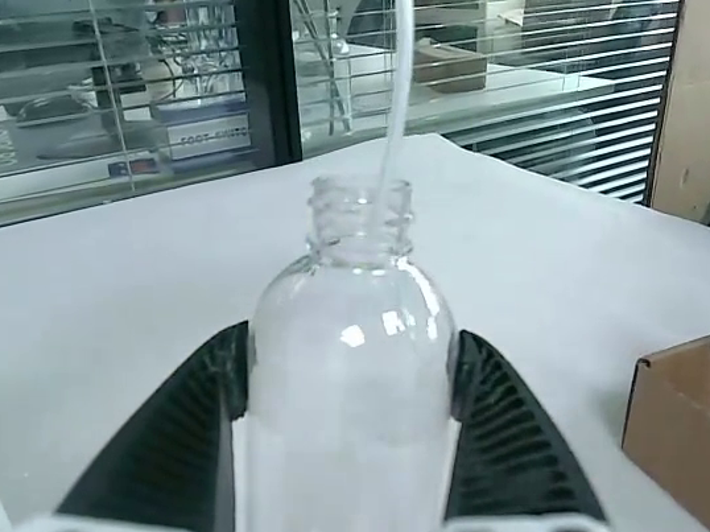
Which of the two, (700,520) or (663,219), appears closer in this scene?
(700,520)

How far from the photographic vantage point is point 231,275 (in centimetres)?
46.4

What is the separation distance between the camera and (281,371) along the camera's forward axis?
4.68 inches

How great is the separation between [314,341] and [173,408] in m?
0.029

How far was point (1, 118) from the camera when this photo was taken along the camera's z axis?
694 mm

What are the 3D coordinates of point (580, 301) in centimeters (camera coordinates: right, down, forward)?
(15.6, 2.5, 41.3)

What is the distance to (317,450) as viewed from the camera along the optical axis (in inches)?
4.79

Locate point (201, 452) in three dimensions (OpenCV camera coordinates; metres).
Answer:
(-0.025, 0.030, 0.097)

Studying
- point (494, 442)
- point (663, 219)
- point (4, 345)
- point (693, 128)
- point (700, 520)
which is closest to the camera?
point (494, 442)

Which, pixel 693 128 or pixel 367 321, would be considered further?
pixel 693 128

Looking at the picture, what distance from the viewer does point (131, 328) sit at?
398 millimetres

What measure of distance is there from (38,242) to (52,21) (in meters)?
0.298

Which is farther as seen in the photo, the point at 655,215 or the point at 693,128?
the point at 693,128

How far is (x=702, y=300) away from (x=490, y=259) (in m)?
0.150

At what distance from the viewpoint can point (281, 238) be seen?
0.530m

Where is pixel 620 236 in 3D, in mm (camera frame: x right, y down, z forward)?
(227, -25, 510)

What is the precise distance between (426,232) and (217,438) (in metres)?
0.446

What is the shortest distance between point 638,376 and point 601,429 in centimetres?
5.1

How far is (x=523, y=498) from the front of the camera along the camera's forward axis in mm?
86

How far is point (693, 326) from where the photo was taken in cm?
37.8

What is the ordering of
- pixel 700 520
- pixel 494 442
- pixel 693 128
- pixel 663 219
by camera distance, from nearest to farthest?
pixel 494 442
pixel 700 520
pixel 663 219
pixel 693 128

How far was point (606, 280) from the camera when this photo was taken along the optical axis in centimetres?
43.9

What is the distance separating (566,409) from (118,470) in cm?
26.7
